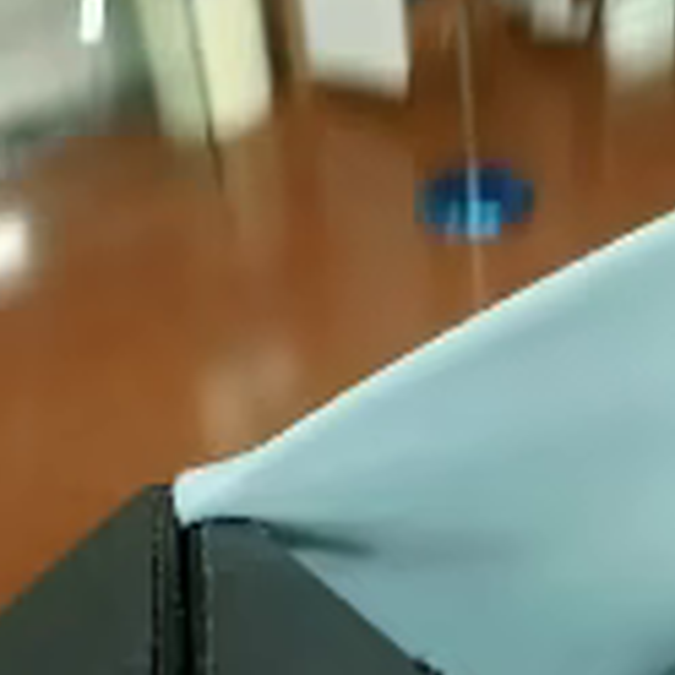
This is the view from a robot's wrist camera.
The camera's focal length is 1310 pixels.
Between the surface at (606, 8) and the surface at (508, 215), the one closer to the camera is the surface at (508, 215).
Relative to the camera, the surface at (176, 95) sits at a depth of 1005 millimeters.
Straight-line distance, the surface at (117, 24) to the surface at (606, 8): 387 millimeters.
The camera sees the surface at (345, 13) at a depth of 982 millimeters.
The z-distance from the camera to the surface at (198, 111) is 999 millimeters.
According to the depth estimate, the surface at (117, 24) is 1051 millimeters from the camera.
